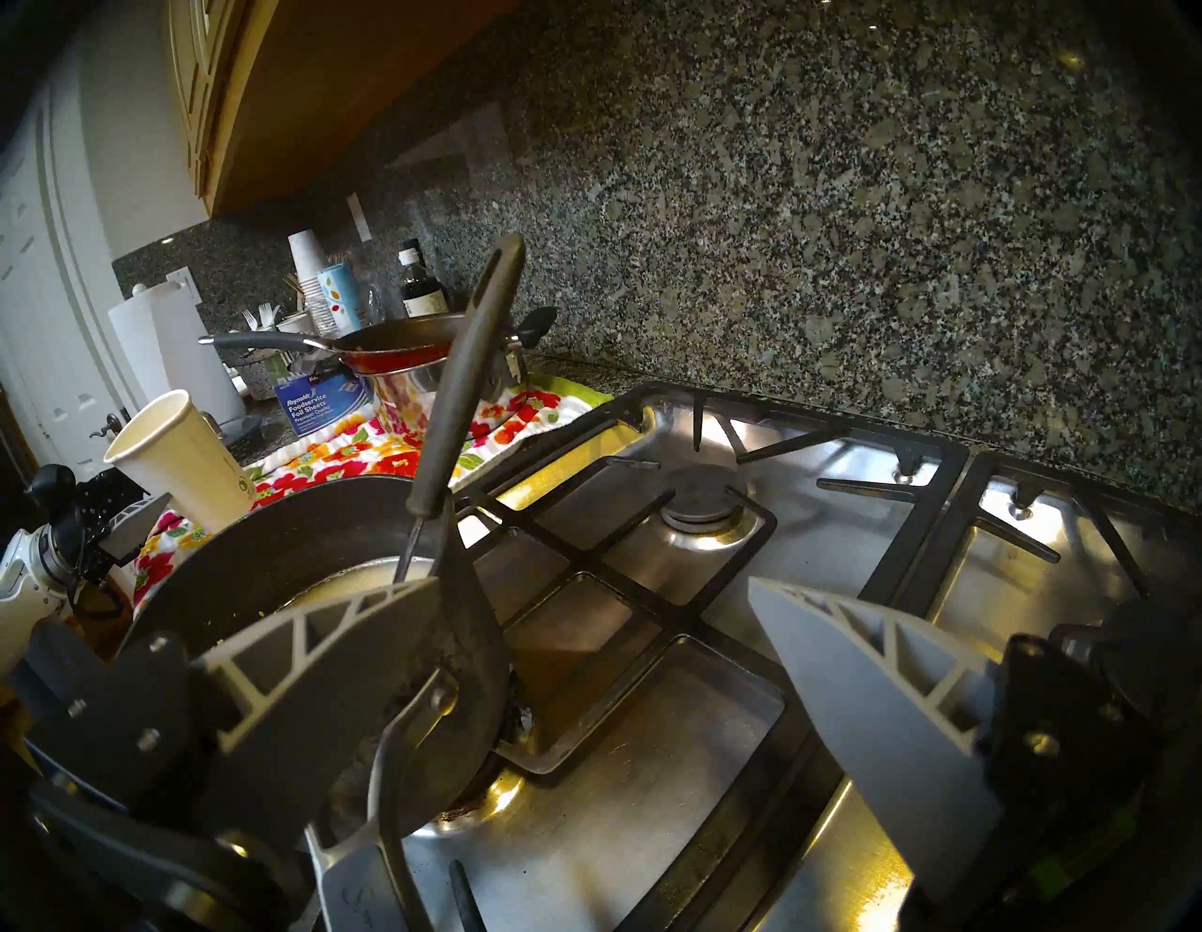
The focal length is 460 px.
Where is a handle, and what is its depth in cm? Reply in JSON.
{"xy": [461, 383], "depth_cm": 18.2}
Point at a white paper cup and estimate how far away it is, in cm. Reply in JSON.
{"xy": [169, 451], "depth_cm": 29.9}
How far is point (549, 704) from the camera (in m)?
0.22
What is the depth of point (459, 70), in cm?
55.0
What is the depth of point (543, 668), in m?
0.23
